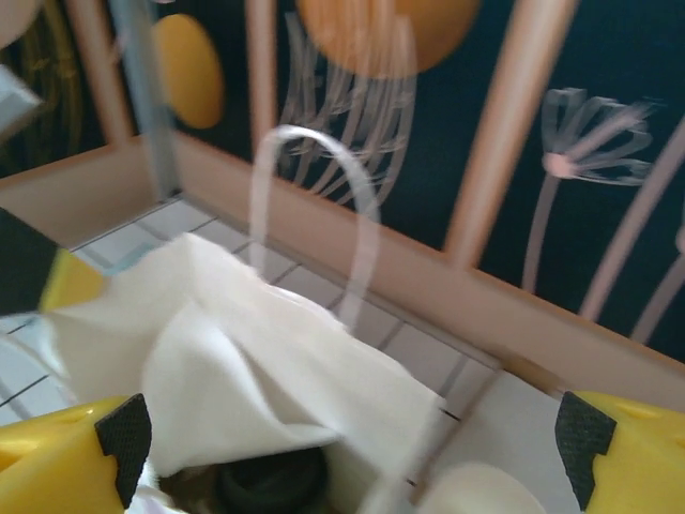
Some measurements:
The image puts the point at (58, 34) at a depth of 0.613 meters.
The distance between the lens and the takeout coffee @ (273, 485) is 0.304 meters.
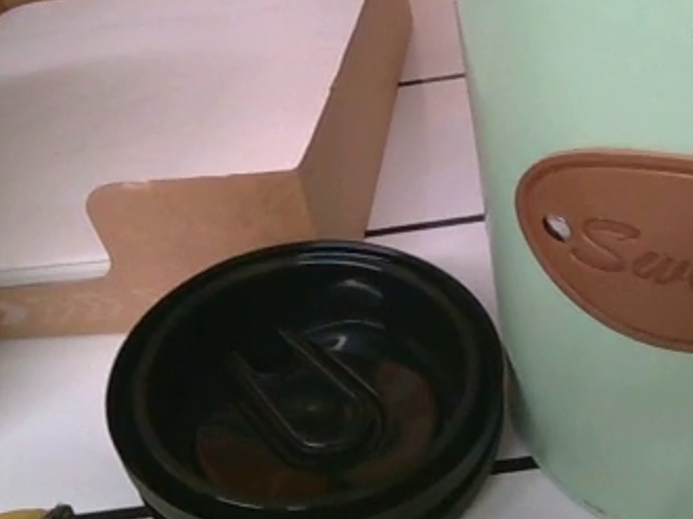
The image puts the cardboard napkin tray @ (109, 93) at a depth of 0.340 meters.
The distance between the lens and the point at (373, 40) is 0.321 meters.
